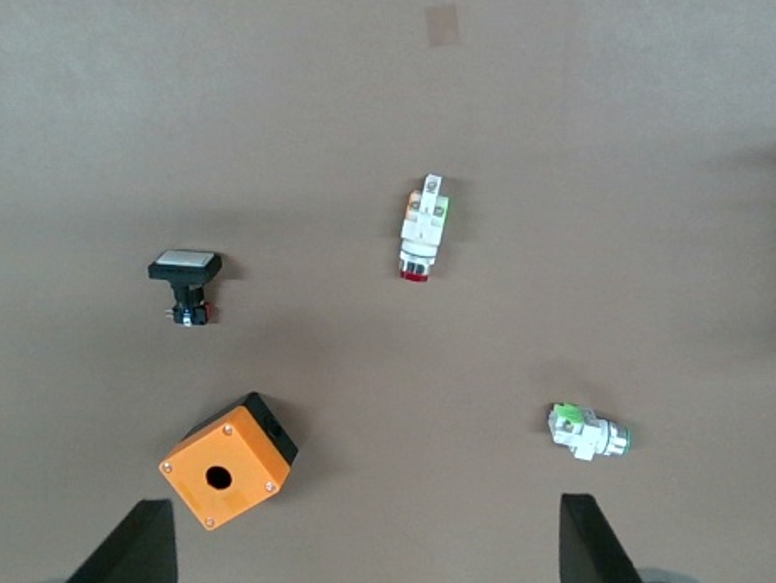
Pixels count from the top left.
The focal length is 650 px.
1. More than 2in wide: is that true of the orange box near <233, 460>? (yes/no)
Yes.
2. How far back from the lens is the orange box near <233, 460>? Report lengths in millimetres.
The depth is 523mm.
